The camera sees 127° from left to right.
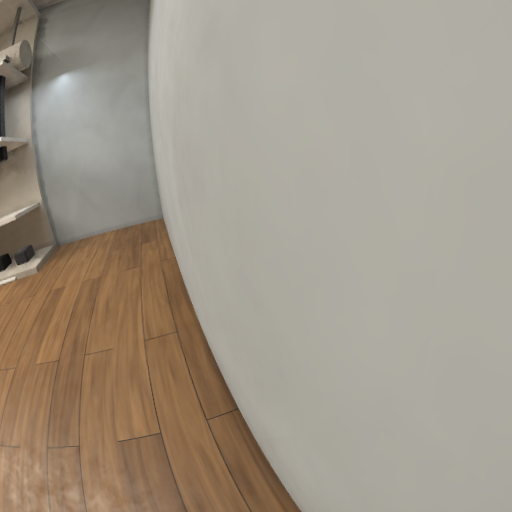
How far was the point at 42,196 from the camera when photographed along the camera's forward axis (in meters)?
1.415

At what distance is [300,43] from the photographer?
5.8cm

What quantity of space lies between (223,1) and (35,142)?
241.9cm

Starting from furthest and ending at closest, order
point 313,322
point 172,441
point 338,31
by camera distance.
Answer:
1. point 172,441
2. point 313,322
3. point 338,31

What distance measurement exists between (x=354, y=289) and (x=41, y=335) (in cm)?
123.5

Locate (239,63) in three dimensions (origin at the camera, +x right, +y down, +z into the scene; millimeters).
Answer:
(-9, -109, 99)

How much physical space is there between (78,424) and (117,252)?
4.140 feet

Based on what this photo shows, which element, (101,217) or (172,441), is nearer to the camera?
(172,441)

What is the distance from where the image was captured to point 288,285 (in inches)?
4.57

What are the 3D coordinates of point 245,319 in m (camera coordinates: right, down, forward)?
(-0.010, 0.059, 0.209)

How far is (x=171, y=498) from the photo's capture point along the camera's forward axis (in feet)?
0.912

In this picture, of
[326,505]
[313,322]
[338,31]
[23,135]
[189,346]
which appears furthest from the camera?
[23,135]

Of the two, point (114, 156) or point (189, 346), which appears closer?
point (189, 346)

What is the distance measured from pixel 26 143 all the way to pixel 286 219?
2464 millimetres

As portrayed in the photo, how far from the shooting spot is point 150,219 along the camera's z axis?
2.058 metres

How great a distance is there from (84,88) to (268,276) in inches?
94.63

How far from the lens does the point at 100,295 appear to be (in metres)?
0.984

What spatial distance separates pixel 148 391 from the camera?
548 mm

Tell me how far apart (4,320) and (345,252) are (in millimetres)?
1658

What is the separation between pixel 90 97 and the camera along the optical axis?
1323mm

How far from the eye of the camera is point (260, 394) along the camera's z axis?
239 mm

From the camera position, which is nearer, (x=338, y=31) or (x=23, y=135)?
(x=338, y=31)

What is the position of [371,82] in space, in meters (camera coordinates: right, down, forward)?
(0.030, -0.045, 0.043)
